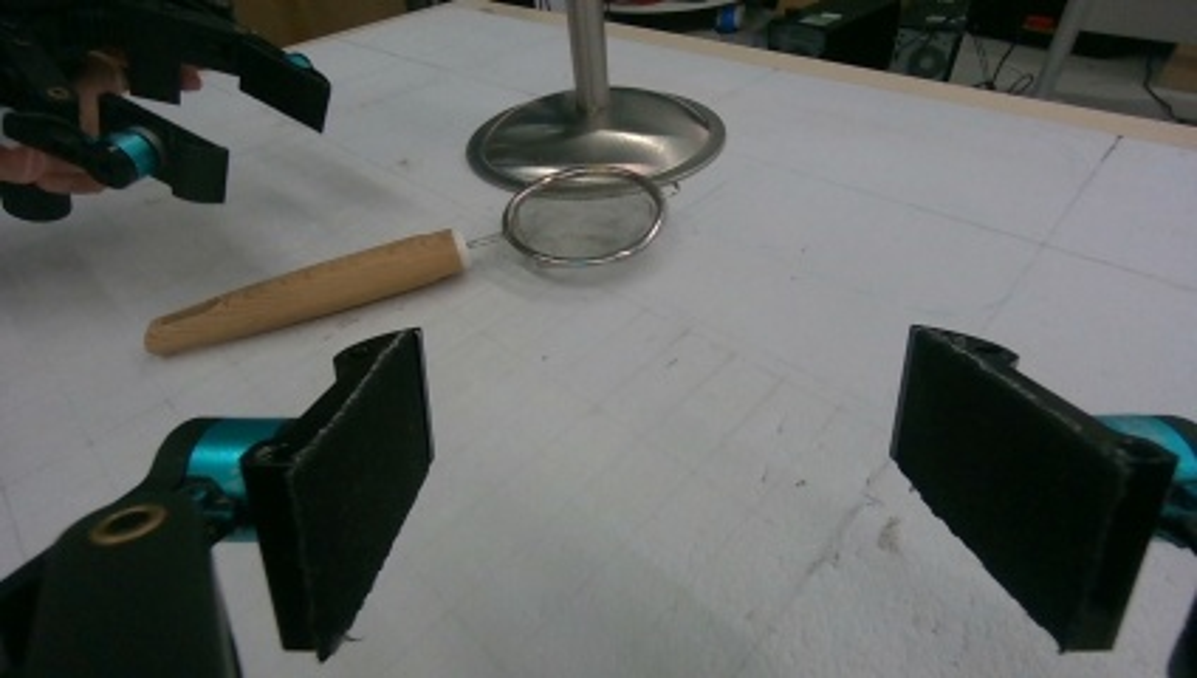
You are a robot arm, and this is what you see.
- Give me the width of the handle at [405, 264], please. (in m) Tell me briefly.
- To grasp the handle at [405, 264], the gripper must open about 0.018 metres.
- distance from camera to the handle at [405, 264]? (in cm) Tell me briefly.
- In camera coordinates, the handle at [405, 264] has a depth of 23.9 centimetres.
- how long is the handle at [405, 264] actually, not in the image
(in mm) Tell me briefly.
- Along its longest axis, the handle at [405, 264] measures 121 millimetres.
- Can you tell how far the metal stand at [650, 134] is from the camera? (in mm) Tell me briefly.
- The range from the camera to the metal stand at [650, 134] is 337 millimetres.
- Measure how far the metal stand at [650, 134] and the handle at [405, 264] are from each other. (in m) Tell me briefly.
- distance from the metal stand at [650, 134] to the handle at [405, 264] is roughly 0.165 metres
